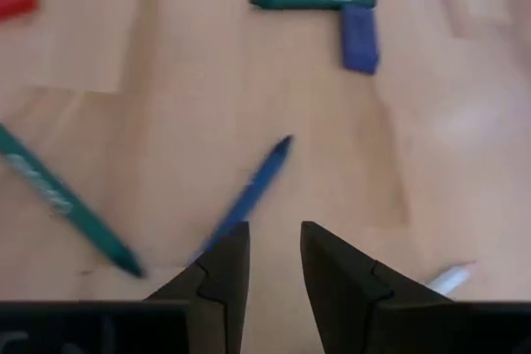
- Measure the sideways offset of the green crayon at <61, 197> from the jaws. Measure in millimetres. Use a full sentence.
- Measured sideways from the fingers, the position of the green crayon at <61, 197> is 81 millimetres to the left.
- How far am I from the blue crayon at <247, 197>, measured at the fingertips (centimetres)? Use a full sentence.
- The distance from the fingertips to the blue crayon at <247, 197> is 2.9 centimetres.
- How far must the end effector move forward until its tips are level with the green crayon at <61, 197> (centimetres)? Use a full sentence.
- The approach-axis offset between the TCP and the green crayon at <61, 197> is 1.3 centimetres.
